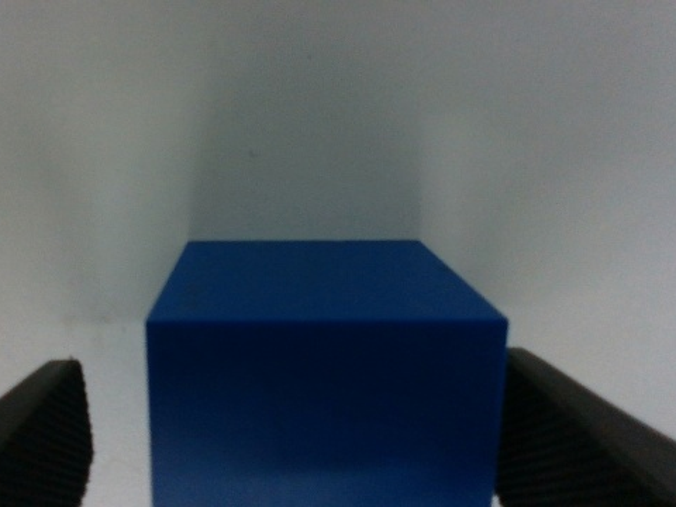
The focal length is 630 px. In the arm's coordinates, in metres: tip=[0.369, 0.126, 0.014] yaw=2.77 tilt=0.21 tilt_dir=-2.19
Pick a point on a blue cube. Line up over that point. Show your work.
Blue cube: pixel (326, 368)
Spot straight below the gripper: (293, 428)
Offset right in the image ≈ 0.004 m
Offset up in the image ≈ 0.018 m
Image right, in the arm's axes = (cos(yaw), sin(yaw)) = (cos(2.77), sin(2.77)) = (-0.932, 0.363)
Image up, in the arm's axes = (-sin(yaw), cos(yaw)) = (-0.363, -0.932)
Move = offset right × image right + offset up × image up = 0.004 × (-0.932, 0.363) + 0.018 × (-0.363, -0.932) = (-0.010, -0.015) m
New position = tip + move = (0.369, 0.126) + (-0.010, -0.015) = (0.359, 0.111) m
Distance to move = √((-0.010)² + (-0.015)²) = 0.018 m
Lined up already (within 0.02 m)? 0.018 < 0.02, so yes
